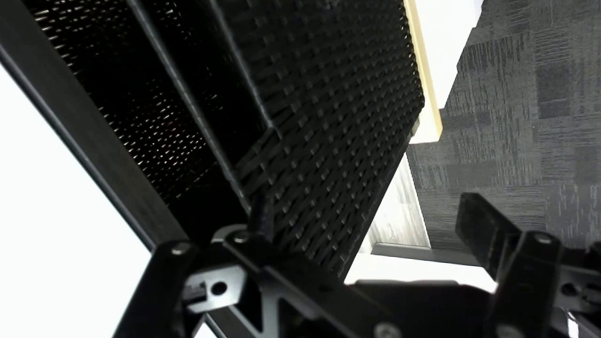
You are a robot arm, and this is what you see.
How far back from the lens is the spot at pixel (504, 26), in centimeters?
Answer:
113.5
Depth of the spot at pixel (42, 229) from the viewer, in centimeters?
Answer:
13.1
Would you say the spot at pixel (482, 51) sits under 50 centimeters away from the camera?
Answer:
no
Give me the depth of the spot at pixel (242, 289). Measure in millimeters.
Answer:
117
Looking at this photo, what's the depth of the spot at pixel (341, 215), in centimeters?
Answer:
25.4
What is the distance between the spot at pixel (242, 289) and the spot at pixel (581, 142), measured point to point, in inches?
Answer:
59.6
